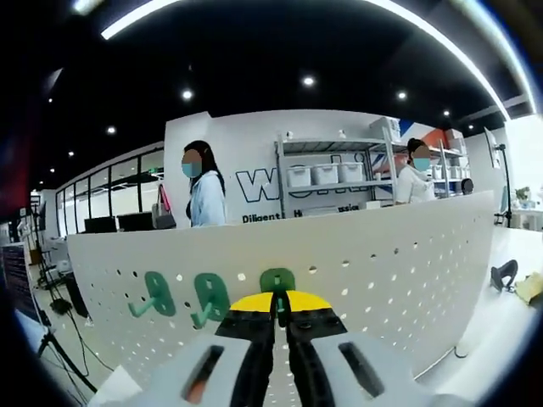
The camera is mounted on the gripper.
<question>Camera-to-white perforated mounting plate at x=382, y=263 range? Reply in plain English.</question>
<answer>The white perforated mounting plate at x=382, y=263 appears at a camera distance of 0.12 meters.</answer>
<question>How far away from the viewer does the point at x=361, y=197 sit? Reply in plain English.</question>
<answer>The camera sees the point at x=361, y=197 at a depth of 2.61 meters.</answer>
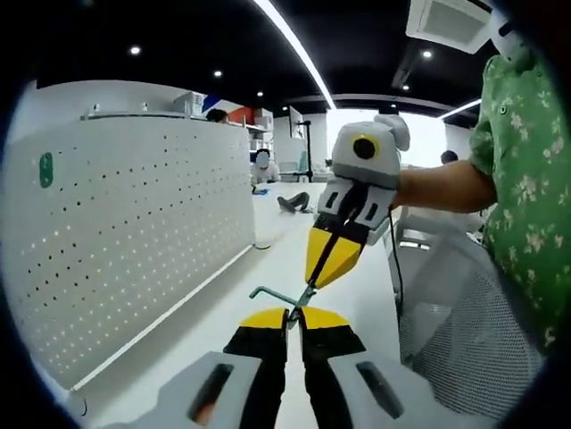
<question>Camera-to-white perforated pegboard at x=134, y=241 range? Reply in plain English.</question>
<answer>The white perforated pegboard at x=134, y=241 appears at a camera distance of 0.23 meters.</answer>
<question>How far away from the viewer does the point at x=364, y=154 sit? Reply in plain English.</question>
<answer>The camera sees the point at x=364, y=154 at a depth of 0.17 meters.</answer>
